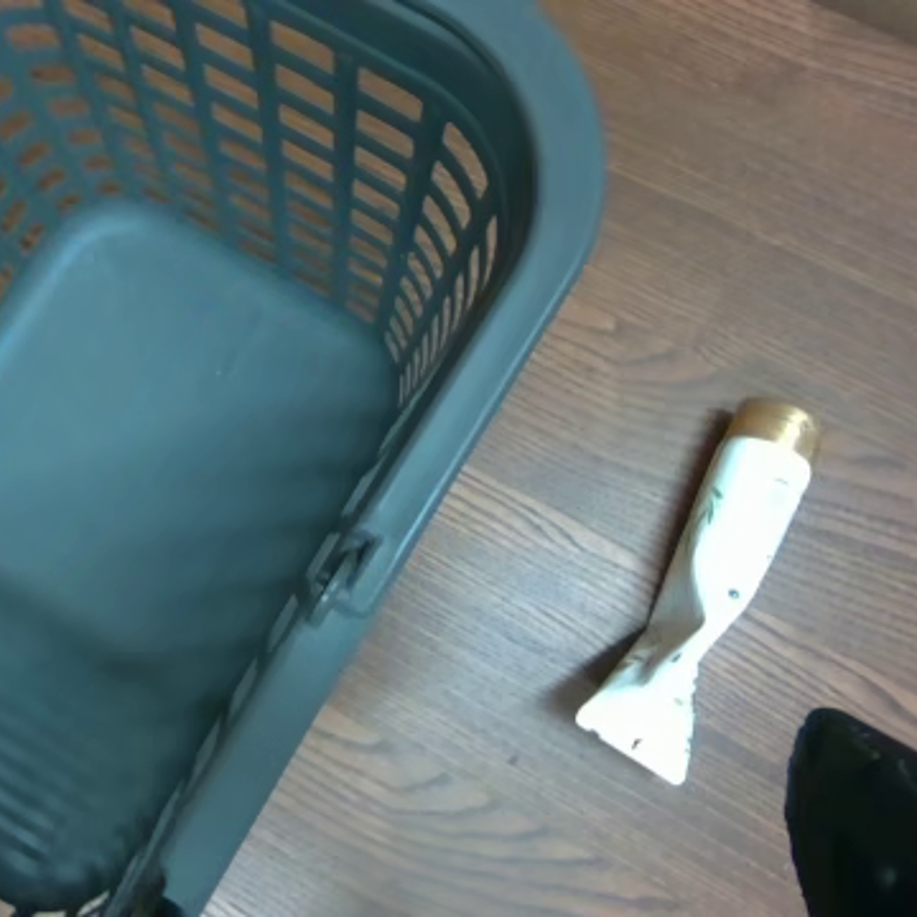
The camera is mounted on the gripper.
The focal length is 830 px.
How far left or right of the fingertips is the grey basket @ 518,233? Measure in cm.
Right: 4.7 cm.
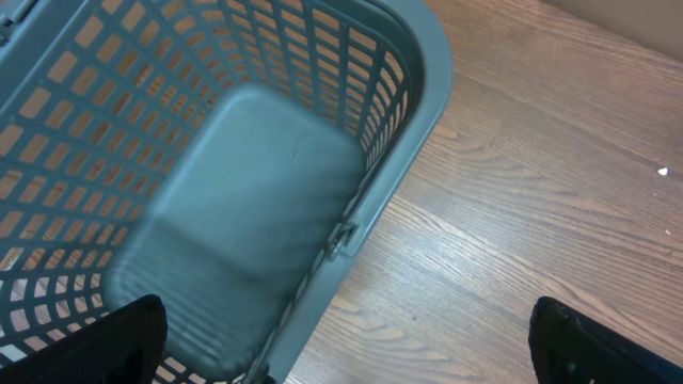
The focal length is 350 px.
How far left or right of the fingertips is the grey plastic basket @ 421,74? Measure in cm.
Right: 5.0 cm.
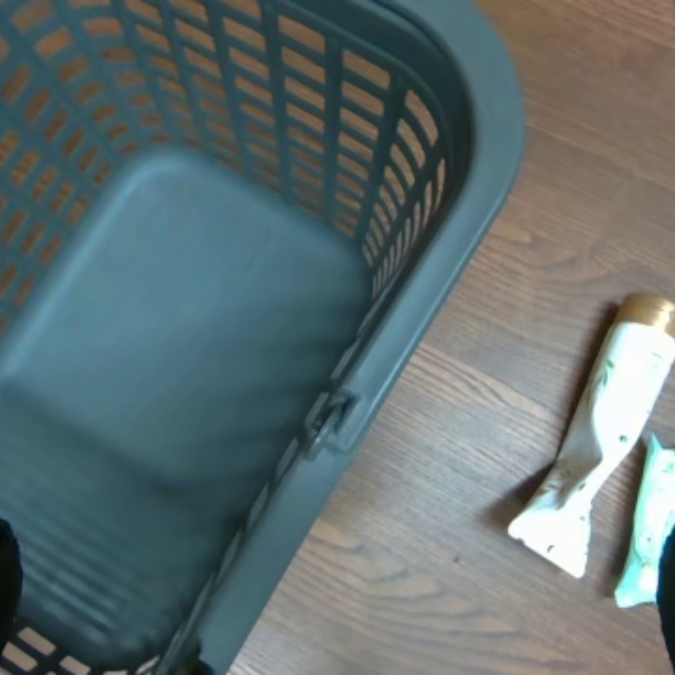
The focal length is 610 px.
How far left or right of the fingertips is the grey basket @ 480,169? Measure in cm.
Right: 4.8 cm.
